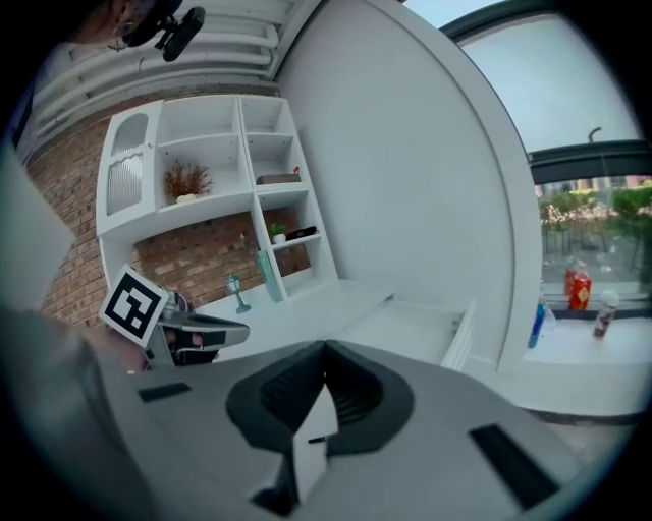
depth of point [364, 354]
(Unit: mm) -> ~80 millimetres
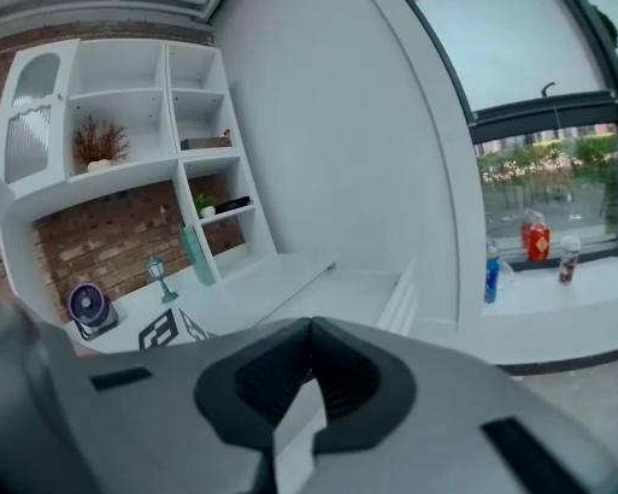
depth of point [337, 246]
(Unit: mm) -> ~778 millimetres
